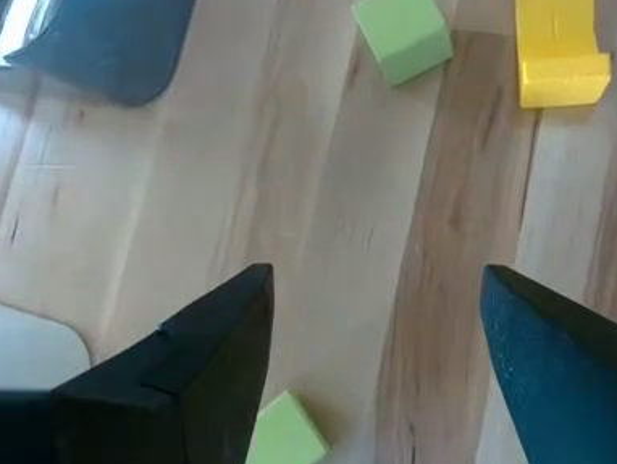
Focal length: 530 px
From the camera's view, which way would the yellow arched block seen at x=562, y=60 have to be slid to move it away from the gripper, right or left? Right
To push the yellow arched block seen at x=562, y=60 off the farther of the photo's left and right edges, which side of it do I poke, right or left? Right
